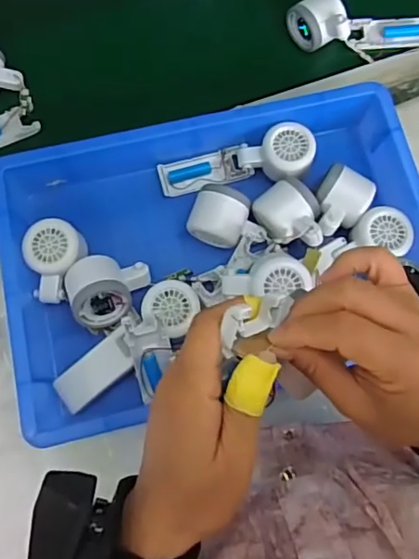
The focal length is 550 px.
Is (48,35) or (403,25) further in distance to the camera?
(48,35)

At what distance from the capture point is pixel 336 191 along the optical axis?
1.853ft

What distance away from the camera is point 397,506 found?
1.028 ft

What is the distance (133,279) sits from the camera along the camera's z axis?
57.0 centimetres

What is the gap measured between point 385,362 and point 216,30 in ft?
2.13

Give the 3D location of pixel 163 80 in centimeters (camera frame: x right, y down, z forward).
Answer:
(-7.1, -30.7, 81.7)

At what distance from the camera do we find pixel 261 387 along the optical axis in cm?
28.7

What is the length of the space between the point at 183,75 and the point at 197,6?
0.335ft

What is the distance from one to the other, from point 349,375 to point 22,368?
1.078 ft

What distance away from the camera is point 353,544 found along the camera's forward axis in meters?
0.30

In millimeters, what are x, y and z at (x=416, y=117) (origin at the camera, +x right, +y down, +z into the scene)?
(246, -193, 630)

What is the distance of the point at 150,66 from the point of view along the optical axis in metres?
0.81

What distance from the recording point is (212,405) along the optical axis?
290mm

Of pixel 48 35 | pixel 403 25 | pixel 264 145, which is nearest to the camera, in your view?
pixel 264 145

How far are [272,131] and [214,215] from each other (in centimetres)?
11.3

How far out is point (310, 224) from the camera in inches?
21.89

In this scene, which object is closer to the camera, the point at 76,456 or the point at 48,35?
the point at 76,456

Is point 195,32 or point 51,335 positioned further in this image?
point 195,32

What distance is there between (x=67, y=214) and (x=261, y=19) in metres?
0.40

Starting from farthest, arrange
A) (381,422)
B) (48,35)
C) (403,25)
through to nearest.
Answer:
(48,35) → (403,25) → (381,422)

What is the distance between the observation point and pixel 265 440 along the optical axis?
493 mm

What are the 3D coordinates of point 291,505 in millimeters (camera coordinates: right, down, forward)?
(49, 134, 343)

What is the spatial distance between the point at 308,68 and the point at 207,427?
0.55 m
